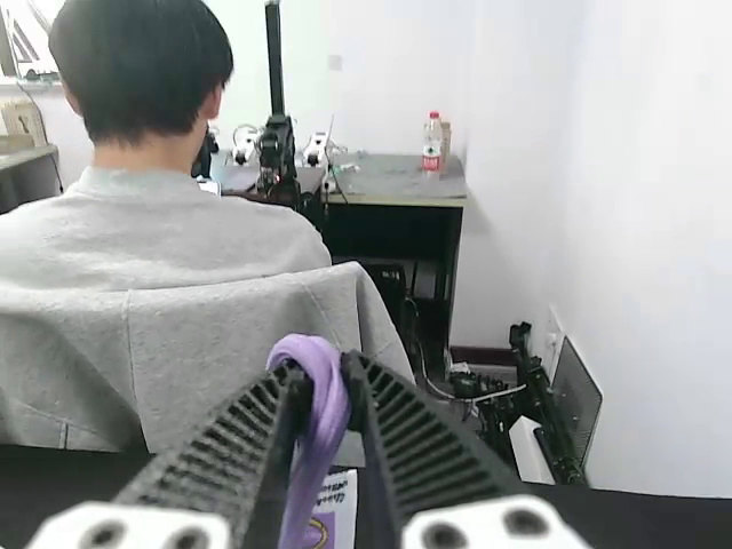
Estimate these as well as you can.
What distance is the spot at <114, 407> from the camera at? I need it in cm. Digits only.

61.3

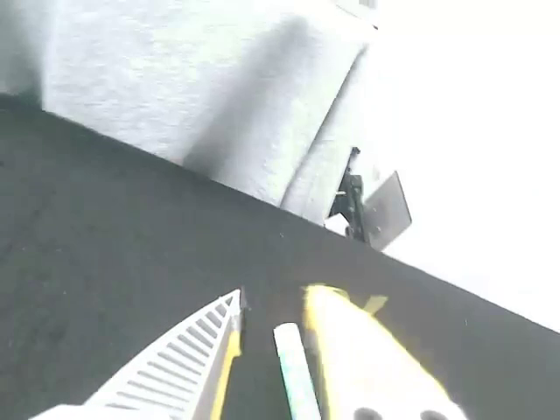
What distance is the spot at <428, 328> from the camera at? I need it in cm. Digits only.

42.9

